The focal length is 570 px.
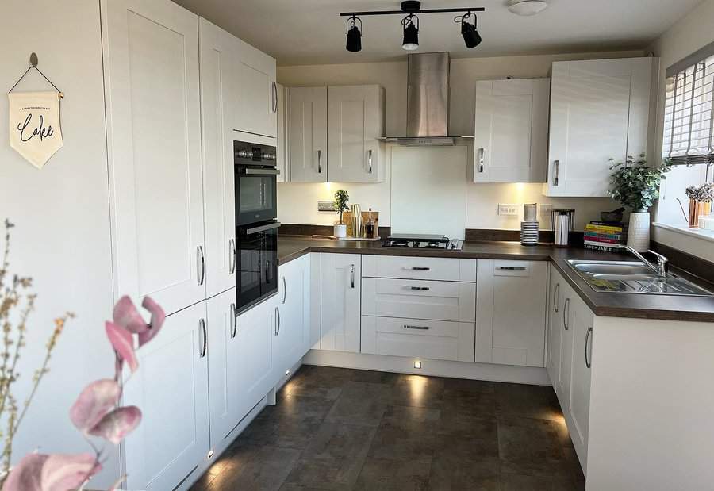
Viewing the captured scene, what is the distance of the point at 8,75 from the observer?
172cm

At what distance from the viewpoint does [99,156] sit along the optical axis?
1.89 m

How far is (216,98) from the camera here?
2.60 meters

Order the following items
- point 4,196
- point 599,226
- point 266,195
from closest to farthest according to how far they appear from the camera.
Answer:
point 4,196 < point 266,195 < point 599,226

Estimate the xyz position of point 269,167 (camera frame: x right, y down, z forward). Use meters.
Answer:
(-0.49, -0.44, 3.20)

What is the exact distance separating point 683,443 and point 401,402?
5.68 ft

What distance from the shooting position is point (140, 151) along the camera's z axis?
2055mm

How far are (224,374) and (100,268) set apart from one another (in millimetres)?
1039

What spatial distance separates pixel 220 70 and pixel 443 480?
7.26 ft

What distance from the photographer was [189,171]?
2387 mm

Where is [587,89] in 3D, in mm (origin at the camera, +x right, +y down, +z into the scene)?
(1529, -1037, 3768)

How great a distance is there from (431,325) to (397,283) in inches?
14.9

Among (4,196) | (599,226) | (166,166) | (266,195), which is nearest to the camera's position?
(4,196)

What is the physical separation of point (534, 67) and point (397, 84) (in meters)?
1.02

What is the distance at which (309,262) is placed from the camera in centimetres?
409

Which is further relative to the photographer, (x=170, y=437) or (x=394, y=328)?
(x=394, y=328)

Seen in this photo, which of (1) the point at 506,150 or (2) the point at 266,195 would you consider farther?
(1) the point at 506,150

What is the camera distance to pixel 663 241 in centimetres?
348

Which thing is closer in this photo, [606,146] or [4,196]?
[4,196]

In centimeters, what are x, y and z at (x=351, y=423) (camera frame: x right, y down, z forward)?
(-3, 104, 332)

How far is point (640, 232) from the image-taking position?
3635 millimetres

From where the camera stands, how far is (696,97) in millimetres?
3080

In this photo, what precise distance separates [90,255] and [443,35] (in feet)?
8.70
